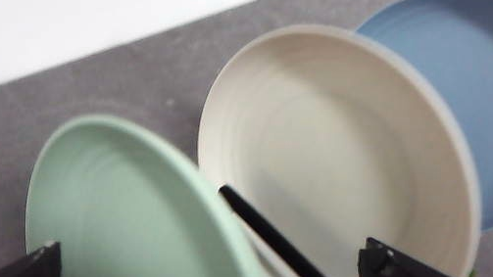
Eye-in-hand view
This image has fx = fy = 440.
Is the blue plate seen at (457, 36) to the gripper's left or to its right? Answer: right
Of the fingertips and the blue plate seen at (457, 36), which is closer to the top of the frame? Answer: the blue plate seen at (457, 36)
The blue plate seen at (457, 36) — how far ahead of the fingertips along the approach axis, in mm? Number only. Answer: 273
